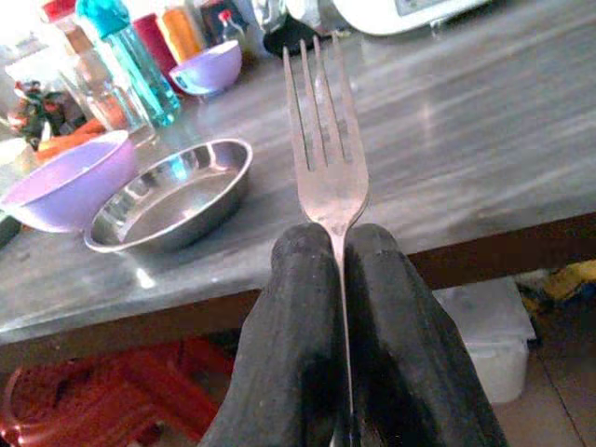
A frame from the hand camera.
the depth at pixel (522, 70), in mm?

Around 288 millimeters.

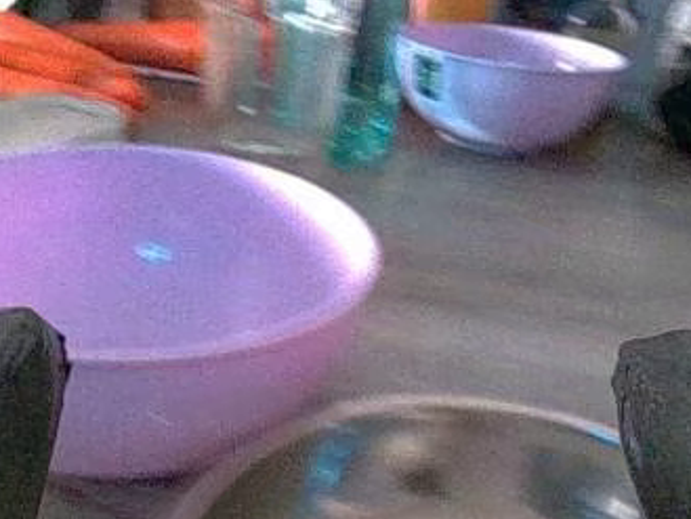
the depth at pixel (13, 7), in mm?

Around 582 millimeters.

